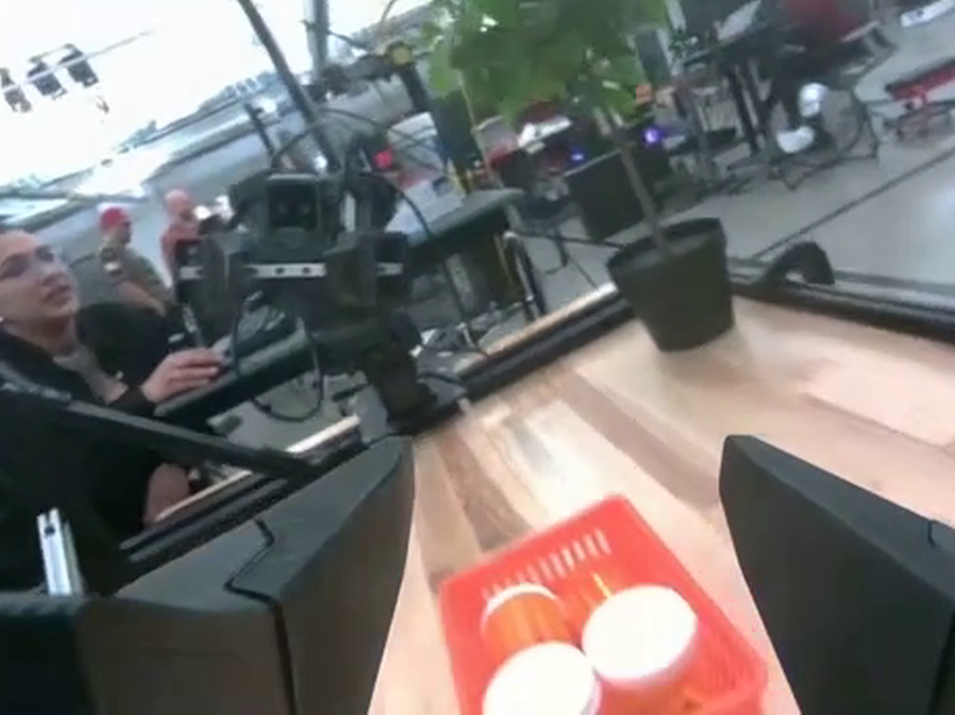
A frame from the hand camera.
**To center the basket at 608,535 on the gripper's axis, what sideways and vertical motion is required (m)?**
0.045 m to the right, 0.173 m down.

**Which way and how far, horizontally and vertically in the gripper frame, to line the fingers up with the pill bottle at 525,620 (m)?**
0.001 m to the left, 0.194 m down.

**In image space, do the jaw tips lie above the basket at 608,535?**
Yes.

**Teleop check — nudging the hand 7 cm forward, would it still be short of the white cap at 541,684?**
Yes.

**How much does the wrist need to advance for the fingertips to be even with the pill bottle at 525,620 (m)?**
0.175 m.

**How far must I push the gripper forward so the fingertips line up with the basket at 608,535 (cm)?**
21.6 cm.

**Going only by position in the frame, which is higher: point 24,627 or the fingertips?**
The fingertips.

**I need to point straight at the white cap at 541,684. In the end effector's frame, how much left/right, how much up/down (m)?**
0.003 m to the right, 0.157 m down.

